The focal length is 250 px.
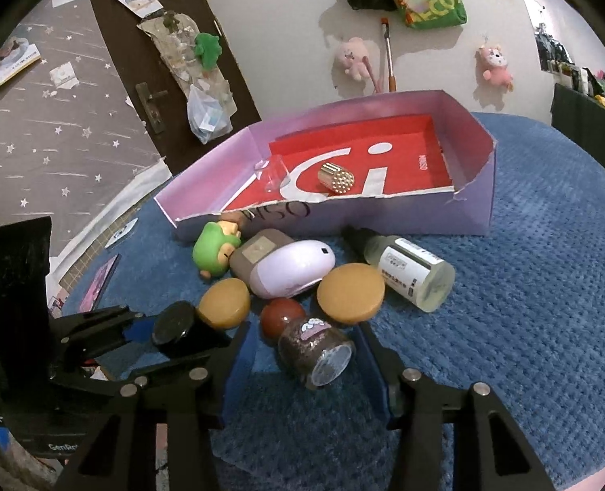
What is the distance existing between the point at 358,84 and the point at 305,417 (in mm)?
1445

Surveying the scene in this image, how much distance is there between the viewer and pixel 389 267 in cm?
12.7

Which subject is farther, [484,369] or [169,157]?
[169,157]

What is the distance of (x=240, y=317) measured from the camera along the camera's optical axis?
0.153m

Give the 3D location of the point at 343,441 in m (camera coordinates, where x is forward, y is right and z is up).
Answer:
(0.084, 0.019, -0.087)

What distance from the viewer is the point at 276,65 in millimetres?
1173

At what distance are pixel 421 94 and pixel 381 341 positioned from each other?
310 millimetres

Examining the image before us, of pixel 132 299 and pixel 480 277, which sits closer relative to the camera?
pixel 480 277

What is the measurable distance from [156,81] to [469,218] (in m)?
1.211

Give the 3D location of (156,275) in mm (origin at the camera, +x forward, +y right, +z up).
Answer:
(252, -170, -33)

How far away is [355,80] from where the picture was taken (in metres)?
1.115

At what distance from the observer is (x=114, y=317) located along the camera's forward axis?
13.3cm

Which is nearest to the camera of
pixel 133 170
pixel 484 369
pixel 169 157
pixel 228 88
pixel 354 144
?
pixel 484 369

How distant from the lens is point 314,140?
352 millimetres

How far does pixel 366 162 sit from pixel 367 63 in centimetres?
108.1

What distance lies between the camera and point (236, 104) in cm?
125.4

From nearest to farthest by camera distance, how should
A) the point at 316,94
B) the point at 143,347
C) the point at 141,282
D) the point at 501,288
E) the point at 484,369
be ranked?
the point at 484,369
the point at 501,288
the point at 143,347
the point at 141,282
the point at 316,94

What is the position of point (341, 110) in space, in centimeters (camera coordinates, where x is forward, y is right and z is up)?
(31.6, 5.6, 19.6)

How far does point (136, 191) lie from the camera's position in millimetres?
728

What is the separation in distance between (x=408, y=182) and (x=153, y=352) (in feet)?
0.885

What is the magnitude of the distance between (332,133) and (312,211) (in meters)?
0.218

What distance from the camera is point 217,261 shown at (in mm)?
190

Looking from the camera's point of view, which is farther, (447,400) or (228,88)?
(228,88)
